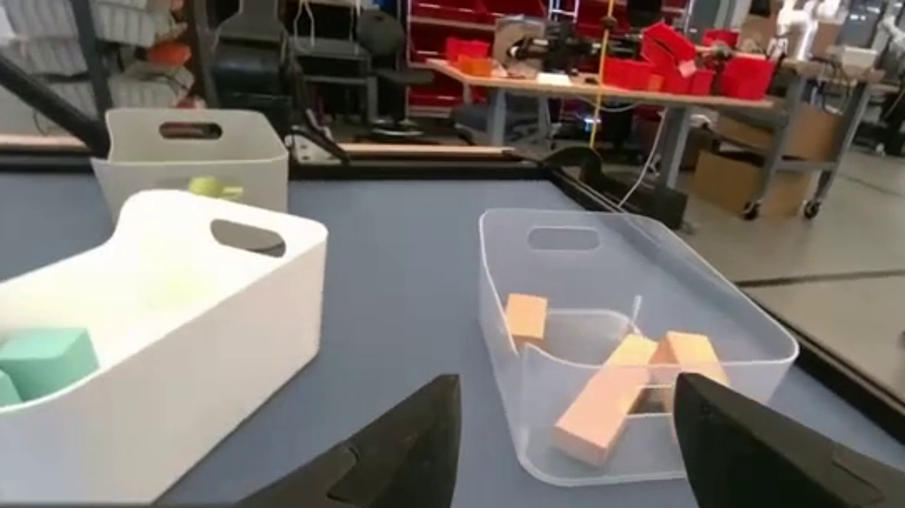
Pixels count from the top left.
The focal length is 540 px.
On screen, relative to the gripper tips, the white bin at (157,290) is higher.
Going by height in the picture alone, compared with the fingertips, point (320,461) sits lower.
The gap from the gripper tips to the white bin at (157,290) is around 34 cm.
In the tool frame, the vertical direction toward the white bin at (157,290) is down.
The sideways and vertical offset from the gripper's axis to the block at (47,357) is 24 cm to the left and 6 cm down.
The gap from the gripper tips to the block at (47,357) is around 28 cm.
